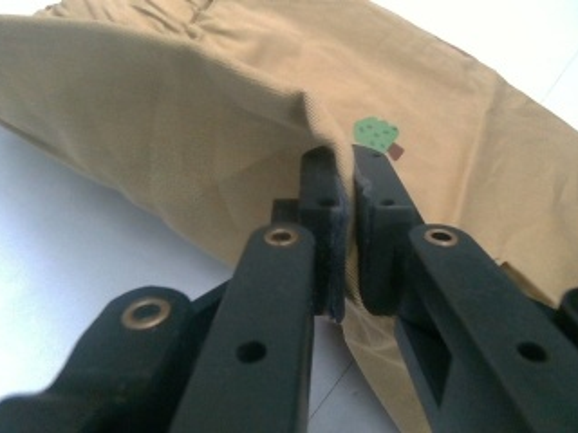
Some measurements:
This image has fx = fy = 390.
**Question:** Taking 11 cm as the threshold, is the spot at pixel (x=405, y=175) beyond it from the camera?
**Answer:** Yes

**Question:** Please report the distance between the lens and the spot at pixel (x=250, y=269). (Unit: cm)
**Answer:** The depth is 7.1 cm.

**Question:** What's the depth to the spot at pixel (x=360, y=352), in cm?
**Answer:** About 14.8 cm.

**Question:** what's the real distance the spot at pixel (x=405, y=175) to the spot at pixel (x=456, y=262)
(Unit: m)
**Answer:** I get 0.143 m.

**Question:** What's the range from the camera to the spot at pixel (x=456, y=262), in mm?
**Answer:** Its depth is about 70 mm.

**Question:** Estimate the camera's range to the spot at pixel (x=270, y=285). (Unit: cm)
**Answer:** Maybe 6.7 cm.

